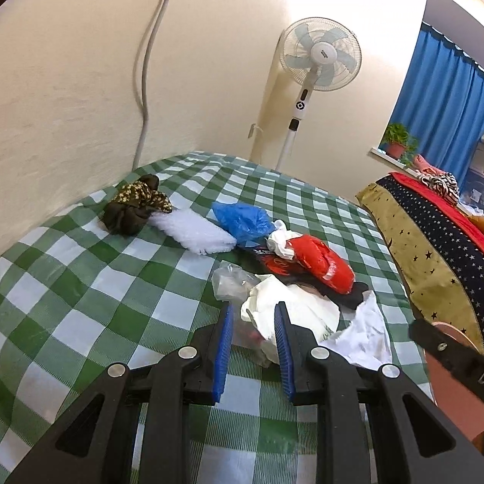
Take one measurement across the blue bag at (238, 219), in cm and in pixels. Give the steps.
Physical size ≈ 5.1 cm
Edges: (223, 228), (260, 208)
Size in pixels = √((260 - 223)² + (228 - 208)²) = 42 px
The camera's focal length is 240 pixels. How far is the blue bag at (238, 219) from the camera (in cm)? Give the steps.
Distance = focal length × physical size / size in pixels = 240 × 5.1 / 42 = 29.1 cm
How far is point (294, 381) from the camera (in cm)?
6.9
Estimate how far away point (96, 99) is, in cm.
19.1
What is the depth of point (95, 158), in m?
0.242
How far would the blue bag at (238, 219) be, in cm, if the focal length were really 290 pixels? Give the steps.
Distance = focal length × physical size / size in pixels = 290 × 5.1 / 42 = 35.2 cm
